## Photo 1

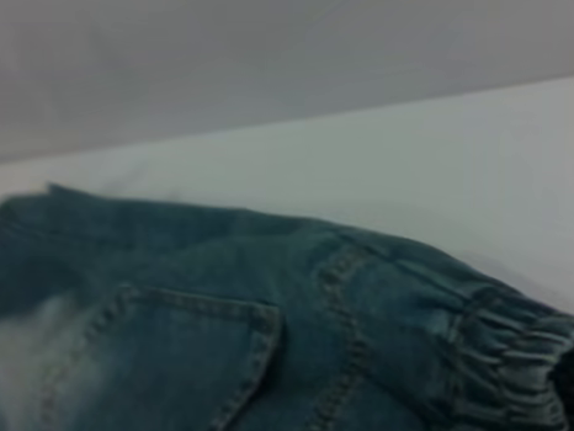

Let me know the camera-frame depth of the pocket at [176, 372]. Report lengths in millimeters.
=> 342 millimetres
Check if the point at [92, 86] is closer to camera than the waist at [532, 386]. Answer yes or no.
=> no
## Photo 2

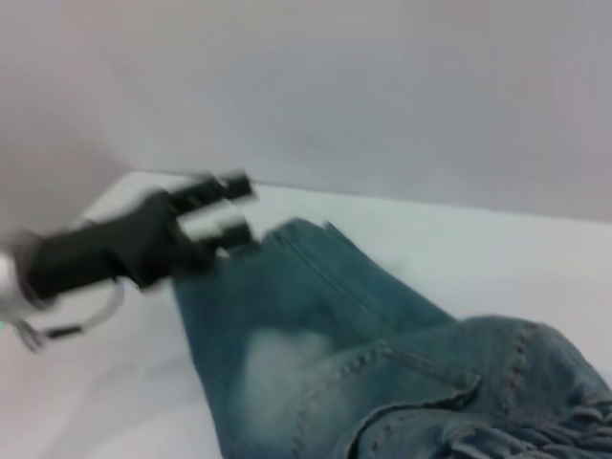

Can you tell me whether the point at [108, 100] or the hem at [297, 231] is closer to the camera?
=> the hem at [297, 231]
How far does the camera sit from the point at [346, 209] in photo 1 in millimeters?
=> 415 millimetres
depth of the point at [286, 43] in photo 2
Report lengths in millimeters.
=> 490 millimetres
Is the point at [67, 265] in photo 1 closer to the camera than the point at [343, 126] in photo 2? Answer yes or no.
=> yes
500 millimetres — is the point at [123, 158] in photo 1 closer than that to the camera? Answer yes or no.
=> no
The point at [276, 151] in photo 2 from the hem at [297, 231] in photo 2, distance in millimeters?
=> 97 millimetres
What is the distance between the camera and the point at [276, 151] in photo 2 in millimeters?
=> 635 millimetres
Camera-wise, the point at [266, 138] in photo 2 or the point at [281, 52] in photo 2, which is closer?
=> the point at [281, 52] in photo 2
